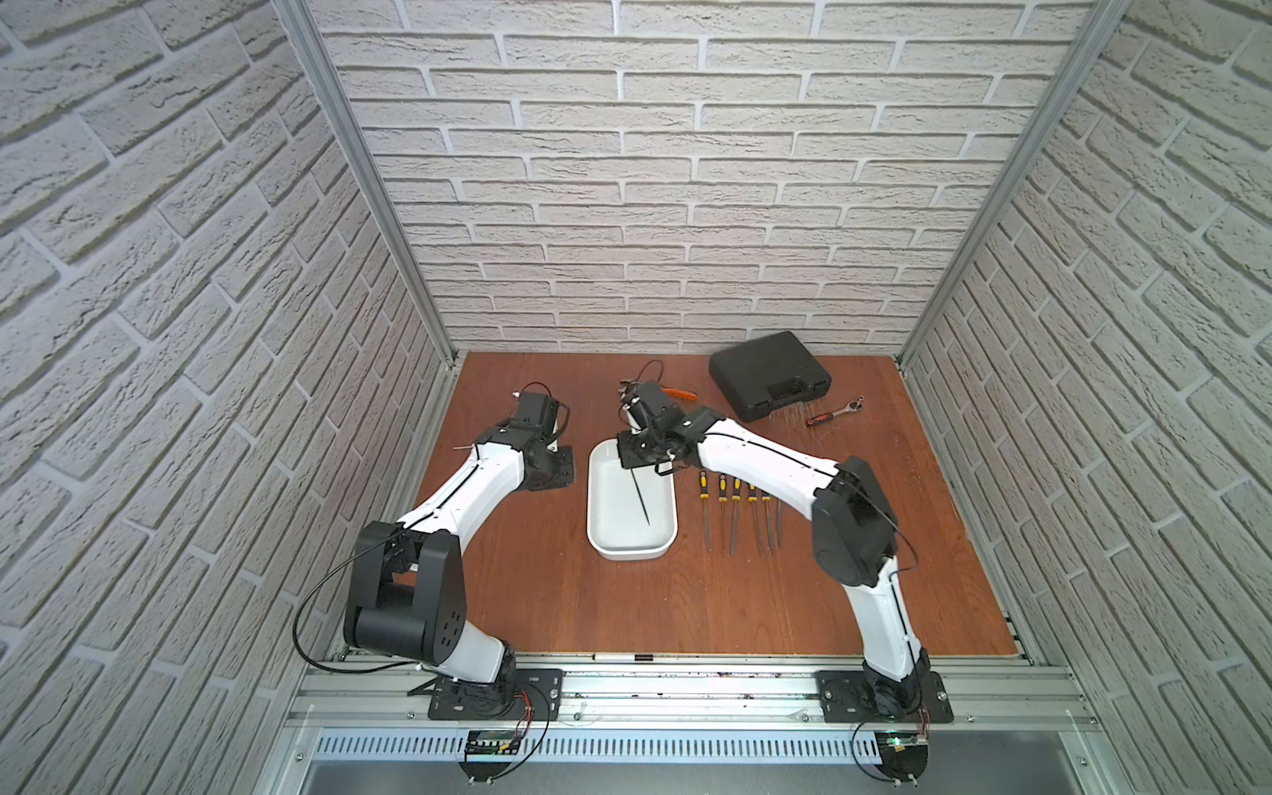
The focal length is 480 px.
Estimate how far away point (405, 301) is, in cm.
106.8
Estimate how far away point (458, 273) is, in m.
1.09
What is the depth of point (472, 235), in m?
1.01
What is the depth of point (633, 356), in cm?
123.4
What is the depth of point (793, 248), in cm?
103.8
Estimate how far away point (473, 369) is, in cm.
120.8
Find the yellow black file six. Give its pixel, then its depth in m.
(723, 491), 0.983 m
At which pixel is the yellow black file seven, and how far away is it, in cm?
(703, 479), 99.3 cm
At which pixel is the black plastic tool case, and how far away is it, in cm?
(758, 377), 112.7 cm
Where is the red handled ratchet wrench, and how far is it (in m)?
(821, 419), 1.098 m
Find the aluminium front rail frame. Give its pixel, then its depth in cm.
(632, 711), 76.3 cm
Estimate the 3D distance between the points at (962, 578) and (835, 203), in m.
0.75
